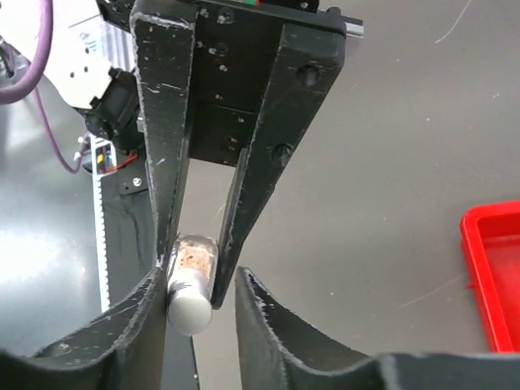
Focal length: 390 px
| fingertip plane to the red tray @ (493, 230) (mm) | 188 |
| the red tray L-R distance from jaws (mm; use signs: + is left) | -319 |
